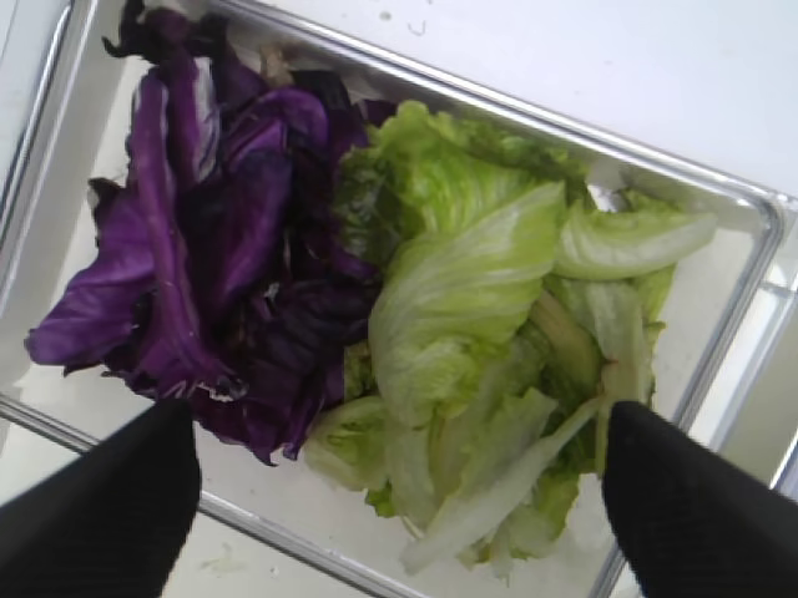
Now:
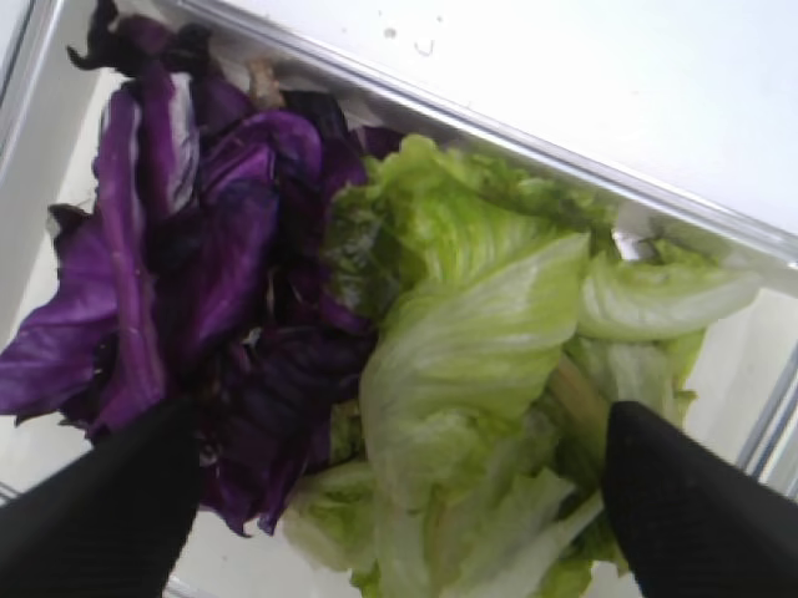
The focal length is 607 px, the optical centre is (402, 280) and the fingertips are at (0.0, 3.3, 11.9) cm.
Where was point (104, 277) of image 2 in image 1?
[139, 241]
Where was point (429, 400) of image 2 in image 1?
[429, 330]
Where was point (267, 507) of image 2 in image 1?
[290, 437]
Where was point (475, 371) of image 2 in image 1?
[467, 303]
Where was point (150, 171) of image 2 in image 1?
[178, 145]
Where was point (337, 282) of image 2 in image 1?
[345, 234]
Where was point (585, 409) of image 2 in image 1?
[565, 338]
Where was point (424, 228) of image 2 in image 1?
[421, 186]
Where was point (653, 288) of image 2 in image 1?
[624, 232]
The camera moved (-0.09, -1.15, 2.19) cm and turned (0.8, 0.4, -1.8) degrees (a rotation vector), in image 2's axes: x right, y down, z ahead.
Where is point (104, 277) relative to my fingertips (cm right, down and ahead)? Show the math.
Match in image 1: (139, 241)
Lens distortion: small
Corrected for the turn = (139, 241) rotated by (-0.8, -0.4, 1.8) degrees = (135, 241)
Disparity in y = 241 - 277 = -36 px
Pixels from centre = 241 - 280 = -39 px
Depth = (focal length * move down - pixels from centre * move ahead) / disparity = (607 * (-1.15) - (-39) * 2.19) / (-36) = (-698.05 - (-85.41)) / (-36) = -612.64 / (-36) = 17.0 cm
Right of the camera = (x - centre x) * depth / focal length = (104 - 402) * 17.0 / 607 = -8.3 cm
Down from the camera = (y - centre y) * depth / focal length = (277 - 280) * 17.0 / 607 = -0.1 cm
Offset = (right, down, depth) - fingertips = (-8.3, -0.1, 17.0) - (0.0, 3.3, 11.9) = (-8.3, -3.4, 5.1) cm
Between the fingers? no
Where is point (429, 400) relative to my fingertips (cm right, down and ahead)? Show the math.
Match in image 1: (429, 330)
Lens distortion: small
Corrected for the turn = (429, 330) rotated by (-0.8, -0.4, 1.8) degrees = (423, 339)
Disparity in y = 339 - 400 = -61 px
Pixels from centre = 339 - 280 = 59 px
Depth = (focal length * move down - pixels from centre * move ahead) / disparity = (607 * (-1.15) - 59 * 2.19) / (-61) = (-698.05 - 129.21) / (-61) = -827.26 / (-61) = 13.6 cm
Right of the camera = (x - centre x) * depth / focal length = (429 - 402) * 13.6 / 607 = 0.6 cm
Down from the camera = (y - centre y) * depth / focal length = (400 - 280) * 13.6 / 607 = 2.7 cm
Offset = (right, down, depth) - fingertips = (0.6, 2.7, 13.6) - (0.0, 3.3, 11.9) = (0.6, -0.6, 1.7) cm
Between the fingers? no
